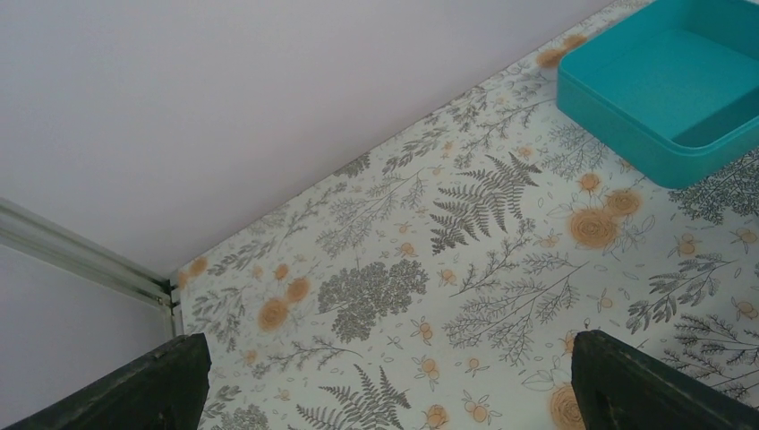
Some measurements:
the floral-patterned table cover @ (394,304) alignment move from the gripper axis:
Right by 0.3in / down by 7.5in.
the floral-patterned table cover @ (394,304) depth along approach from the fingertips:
10.4in.
